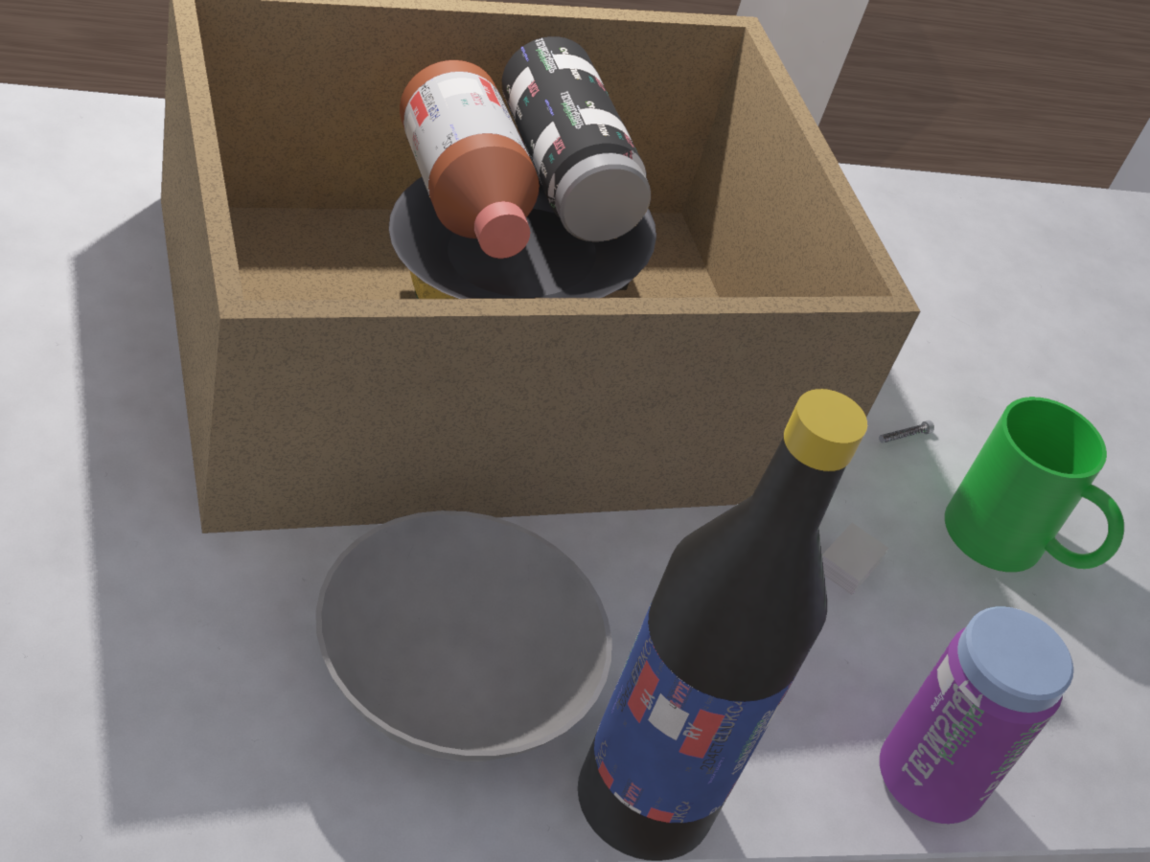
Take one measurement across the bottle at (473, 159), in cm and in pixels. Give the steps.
Actual size ~ 6.2 cm
Edge pixels: (424, 178), (521, 141)
Size in pixels = sqrt((521 - 424)**2 + (178 - 141)**2) = 104 px
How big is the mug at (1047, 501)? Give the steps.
Actual size ~ 10.8 cm
Edge pixels: (1006, 571), (1093, 426)
Size in pixels = sqrt((1093 - 1006)**2 + (571 - 426)**2) = 169 px
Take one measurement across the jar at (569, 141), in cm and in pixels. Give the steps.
Actual size ~ 6.0 cm
Edge pixels: (531, 160), (618, 117)
Size in pixels = sqrt((618 - 531)**2 + (160 - 117)**2) = 97 px
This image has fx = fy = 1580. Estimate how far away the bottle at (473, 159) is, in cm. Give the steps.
Depth = focal length * actual size / size in pixels = 1580 * 6.2 / 104 = 94.2 cm
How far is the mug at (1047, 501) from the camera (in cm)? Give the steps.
Depth = focal length * actual size / size in pixels = 1580 * 10.8 / 169 = 101.0 cm
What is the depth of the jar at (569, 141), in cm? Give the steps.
Depth = focal length * actual size / size in pixels = 1580 * 6.0 / 97 = 97.7 cm
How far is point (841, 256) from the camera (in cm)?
97.9
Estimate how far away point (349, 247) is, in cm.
110.1
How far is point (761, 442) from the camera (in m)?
0.975
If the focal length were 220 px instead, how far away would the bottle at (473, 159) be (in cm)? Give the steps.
Depth = focal length * actual size / size in pixels = 220 * 6.2 / 104 = 13.1 cm
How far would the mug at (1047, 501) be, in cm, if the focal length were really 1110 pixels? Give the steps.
Depth = focal length * actual size / size in pixels = 1110 * 10.8 / 169 = 70.9 cm
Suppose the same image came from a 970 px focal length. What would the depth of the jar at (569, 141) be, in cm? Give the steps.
Depth = focal length * actual size / size in pixels = 970 * 6.0 / 97 = 60.0 cm
